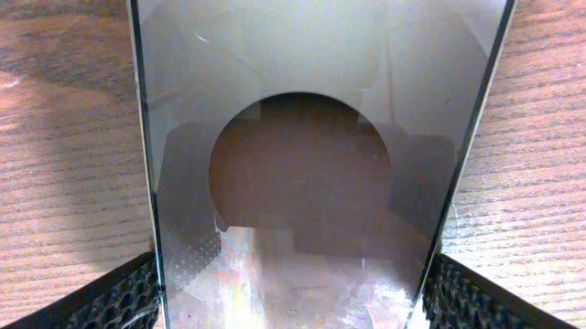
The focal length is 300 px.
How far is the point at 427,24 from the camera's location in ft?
0.224

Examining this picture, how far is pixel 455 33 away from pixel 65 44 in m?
0.093

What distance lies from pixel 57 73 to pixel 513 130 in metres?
0.118

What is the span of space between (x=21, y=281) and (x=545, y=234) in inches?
6.68

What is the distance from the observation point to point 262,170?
0.081 meters

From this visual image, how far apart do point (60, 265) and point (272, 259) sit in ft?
0.230

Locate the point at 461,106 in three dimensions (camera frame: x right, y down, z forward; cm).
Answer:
(4.2, -1.5, 7.6)

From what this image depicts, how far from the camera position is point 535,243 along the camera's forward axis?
9.2cm

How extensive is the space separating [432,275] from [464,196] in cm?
2.6

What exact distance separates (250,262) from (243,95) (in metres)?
0.050

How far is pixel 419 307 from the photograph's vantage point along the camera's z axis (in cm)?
9.7

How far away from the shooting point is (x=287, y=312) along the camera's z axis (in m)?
0.097

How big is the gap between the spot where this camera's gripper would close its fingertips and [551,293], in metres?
0.088

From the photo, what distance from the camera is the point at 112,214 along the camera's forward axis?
0.089 metres

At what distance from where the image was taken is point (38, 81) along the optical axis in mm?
74

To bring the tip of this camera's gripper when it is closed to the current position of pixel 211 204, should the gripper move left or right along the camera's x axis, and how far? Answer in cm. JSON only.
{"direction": "left", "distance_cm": 2.3}

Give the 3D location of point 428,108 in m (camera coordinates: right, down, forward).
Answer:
(0.034, -0.014, 0.075)

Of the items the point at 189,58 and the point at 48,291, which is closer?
the point at 189,58

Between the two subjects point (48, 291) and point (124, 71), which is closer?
point (124, 71)

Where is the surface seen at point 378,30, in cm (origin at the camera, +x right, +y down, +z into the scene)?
(1.9, -3.1, 6.9)

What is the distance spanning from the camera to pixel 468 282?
74mm

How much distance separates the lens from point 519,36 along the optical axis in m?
0.070

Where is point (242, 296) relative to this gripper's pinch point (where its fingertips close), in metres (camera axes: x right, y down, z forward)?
(-0.016, 0.009, 0.000)
